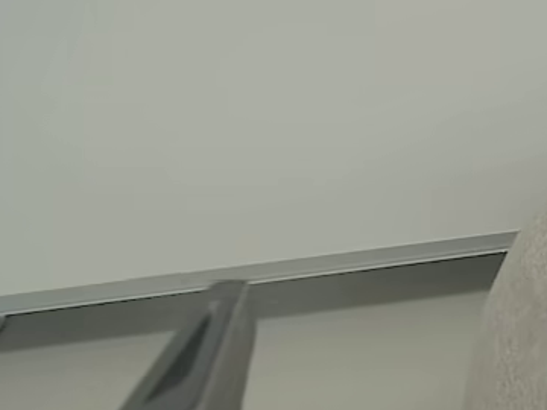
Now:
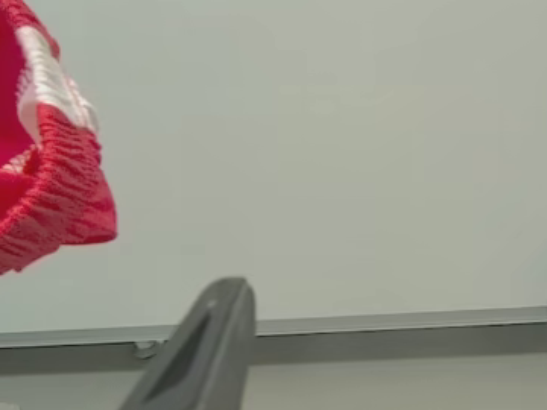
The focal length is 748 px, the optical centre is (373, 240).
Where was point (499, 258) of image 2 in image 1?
[299, 196]
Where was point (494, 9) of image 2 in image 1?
out of view
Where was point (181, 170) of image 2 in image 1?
out of view
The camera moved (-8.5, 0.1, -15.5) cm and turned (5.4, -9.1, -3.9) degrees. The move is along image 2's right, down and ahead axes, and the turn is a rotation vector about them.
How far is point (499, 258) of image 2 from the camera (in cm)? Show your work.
In image 1: (299, 196)
Lens distortion: small
Corrected for the turn = (299, 196) rotated by (-5.4, 9.1, 3.9) degrees = (419, 266)
Shift in x = 419 - 499 = -80 px
Pixels from centre = 419 - 373 = 46 px
Depth = (focal length · move right - pixels from centre · move ahead) / shift = (748 · (-8.5) - 46 · (-15.5)) / (-80) = (-6358 - (-713)) / (-80) = -5645 / (-80) = 70.6 cm
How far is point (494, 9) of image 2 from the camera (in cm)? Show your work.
In image 1: out of view, so can't triangulate
Depth ≈ 57.4 cm
